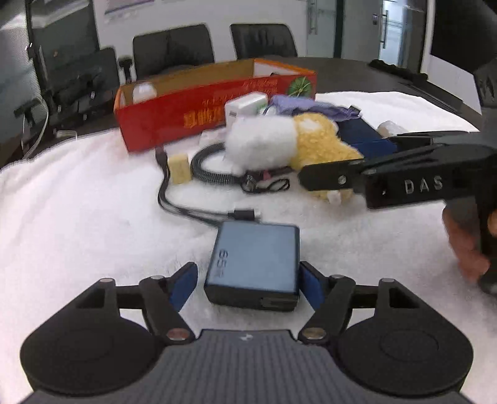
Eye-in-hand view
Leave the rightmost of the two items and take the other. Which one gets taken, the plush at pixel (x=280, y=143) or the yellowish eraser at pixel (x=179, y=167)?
the yellowish eraser

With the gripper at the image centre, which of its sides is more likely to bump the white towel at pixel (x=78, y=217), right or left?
left

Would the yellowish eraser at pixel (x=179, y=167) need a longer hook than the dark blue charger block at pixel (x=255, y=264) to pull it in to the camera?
yes

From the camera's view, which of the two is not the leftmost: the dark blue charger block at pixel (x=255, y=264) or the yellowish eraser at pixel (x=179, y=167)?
the dark blue charger block

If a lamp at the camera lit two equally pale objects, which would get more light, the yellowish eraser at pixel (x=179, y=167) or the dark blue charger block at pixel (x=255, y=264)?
the dark blue charger block

